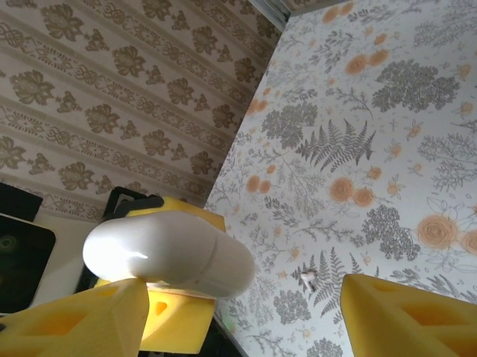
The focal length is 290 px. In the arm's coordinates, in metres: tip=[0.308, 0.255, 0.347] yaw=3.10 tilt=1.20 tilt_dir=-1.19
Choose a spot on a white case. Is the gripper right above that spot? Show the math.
White case: at (168, 253)
Going straight down, the gripper lands at: (244, 288)
Error right in the picture ≈ -0.002 m
Error up in the picture ≈ 0.006 m
Picture right, in the arm's axes = (cos(yaw), sin(yaw)) = (cos(3.10), sin(3.10)) = (-0.999, 0.042)
Picture up, in the arm's axes = (-sin(yaw), cos(yaw)) = (-0.042, -0.999)
Move = error right * picture right + error up * picture up = -0.002 * (-0.999, 0.042) + 0.006 * (-0.042, -0.999) = (0.002, -0.006) m
New position = tip + move = (0.308, 0.255) + (0.002, -0.006) = (0.310, 0.249) m
Distance to move = sqrt(0.002^2 + (-0.006)^2) = 0.006 m
Lined up (within 0.02 m)? 0.006 < 0.02, so yes
